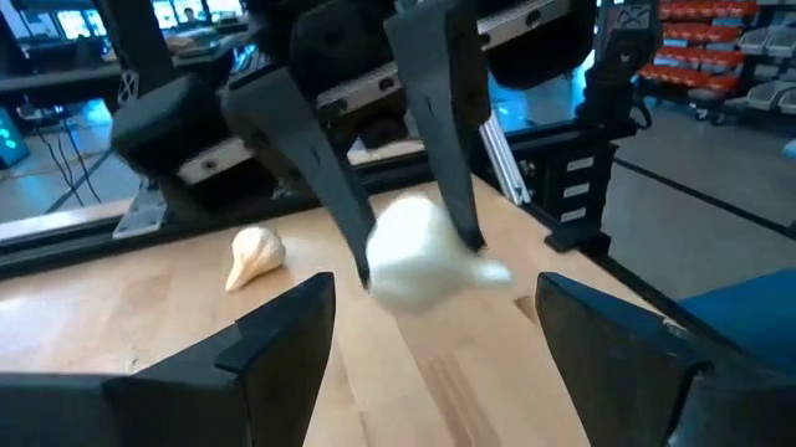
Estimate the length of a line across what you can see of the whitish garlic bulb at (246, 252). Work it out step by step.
True size ~ 4.3 cm
Edges: (236, 234), (258, 273)
Size in pixels = sqrt((258 - 236)**2 + (273 - 234)**2) = 45 px
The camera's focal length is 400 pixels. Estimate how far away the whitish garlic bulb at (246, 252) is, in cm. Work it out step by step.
Depth = focal length * true size / size in pixels = 400 * 4.3 / 45 = 38.2 cm
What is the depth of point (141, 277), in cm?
40.6
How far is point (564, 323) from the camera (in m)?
0.09
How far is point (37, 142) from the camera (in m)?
3.94
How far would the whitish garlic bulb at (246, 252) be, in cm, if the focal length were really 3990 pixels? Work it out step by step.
Depth = focal length * true size / size in pixels = 3990 * 4.3 / 45 = 381.3 cm
